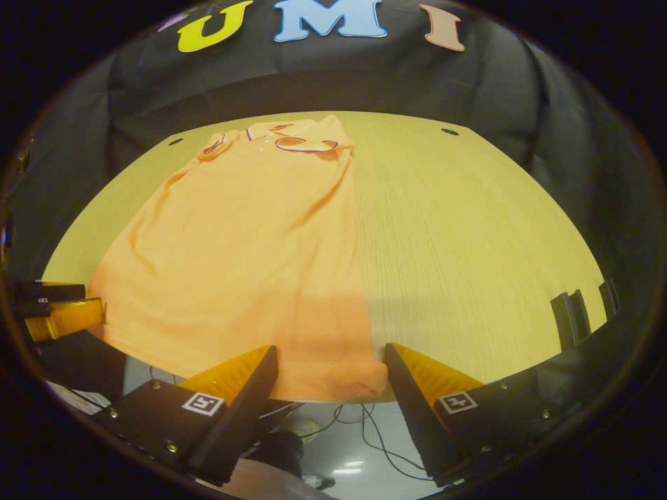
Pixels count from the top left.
### Is it the orange polo shirt @ (246,243) or point (501,187) that's closer to the camera?
The orange polo shirt @ (246,243).

### Please identify which of point (246,410) and point (238,155) is nearest the camera.
Point (246,410).

### How far from point (383,379) is the orange polo shirt @ (246,243), in inches?
7.0 inches.

### Estimate the distance from the camera to point (456,294). Give it in inches.
6.7 inches.

### How far is point (238,155) from point (246,410), in inches?
15.9 inches.

### Give me the range from the camera to point (486,173). Give it in inches.
12.6 inches.

### For the log: distance between point (501,187) and point (286,333), in inches?
16.0 inches.

